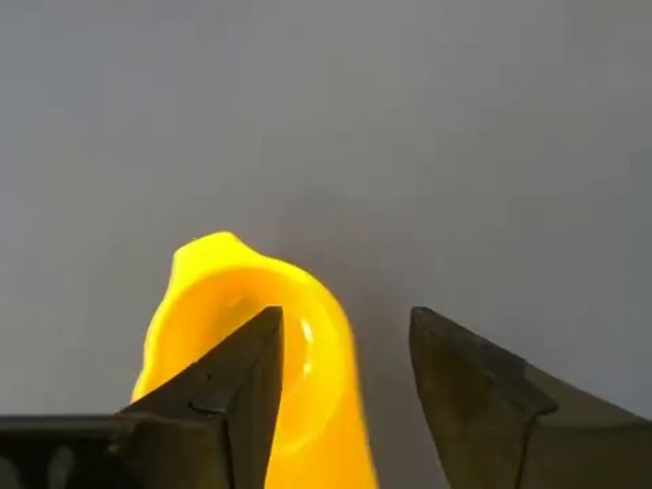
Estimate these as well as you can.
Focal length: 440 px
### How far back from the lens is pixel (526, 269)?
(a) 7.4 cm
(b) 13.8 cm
(b) 13.8 cm

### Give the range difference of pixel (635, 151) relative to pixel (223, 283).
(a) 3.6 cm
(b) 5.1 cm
(a) 3.6 cm

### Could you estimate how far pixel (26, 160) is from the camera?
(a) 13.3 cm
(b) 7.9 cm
(a) 13.3 cm

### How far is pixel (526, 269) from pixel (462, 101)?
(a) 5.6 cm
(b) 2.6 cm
(a) 5.6 cm

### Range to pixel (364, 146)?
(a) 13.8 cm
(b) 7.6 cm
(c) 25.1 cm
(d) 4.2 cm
(a) 13.8 cm

